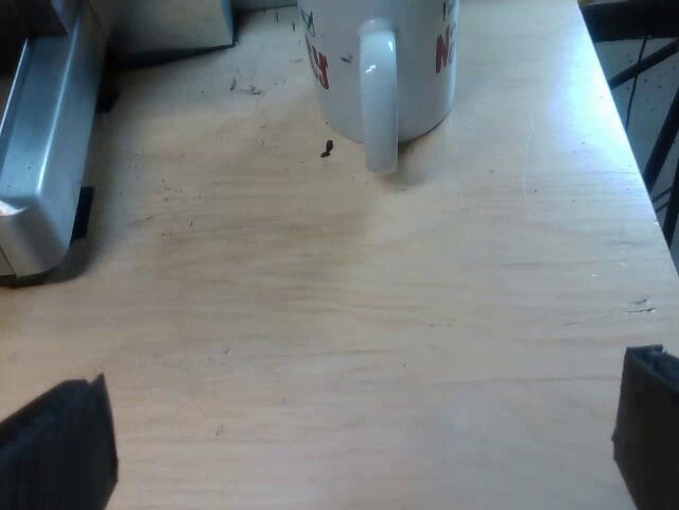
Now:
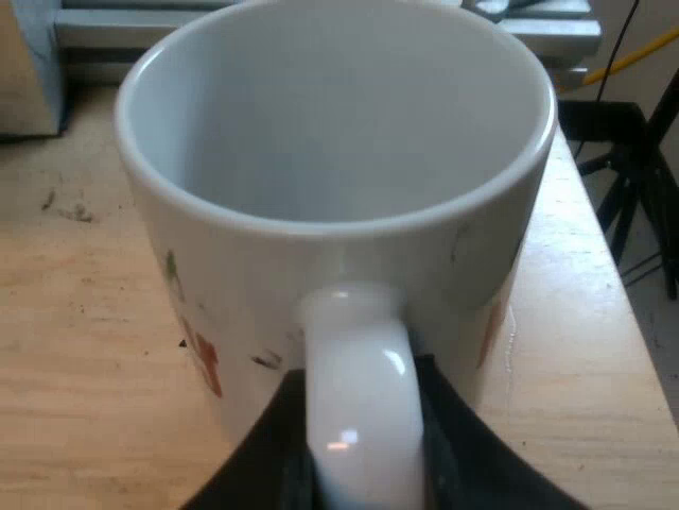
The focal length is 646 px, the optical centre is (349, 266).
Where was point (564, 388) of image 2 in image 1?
[567, 162]
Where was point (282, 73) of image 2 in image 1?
out of view
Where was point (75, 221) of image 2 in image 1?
[251, 95]
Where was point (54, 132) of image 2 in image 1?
[230, 43]
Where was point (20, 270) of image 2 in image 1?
[224, 124]
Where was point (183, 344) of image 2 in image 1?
[322, 156]
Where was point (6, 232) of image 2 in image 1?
[212, 104]
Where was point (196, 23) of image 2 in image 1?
out of view
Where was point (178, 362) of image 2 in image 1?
[321, 166]
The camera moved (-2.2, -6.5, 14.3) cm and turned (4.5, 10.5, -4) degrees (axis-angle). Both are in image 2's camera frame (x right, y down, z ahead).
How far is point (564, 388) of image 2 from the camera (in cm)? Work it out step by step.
Same point in image 1: (567, 162)
Lens distortion: small
Corrected for the turn = (567, 162) rotated by (-4.5, -10.5, 4) degrees = (445, 228)
Shift in y = 228 - 388 = -160 px
Pixels from centre = 228 - 266 = -38 px
Depth = (focal length * move down - pixels from centre * move ahead) / shift = (646 * (-6.5) - (-38) * 14.3) / (-160) = (-4199 - (-543.4)) / (-160) = -3655.6 / (-160) = 22.8 cm
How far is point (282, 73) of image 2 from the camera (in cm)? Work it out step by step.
Same point in image 1: out of view, so can't triangulate
Depth ≈ 16.3 cm
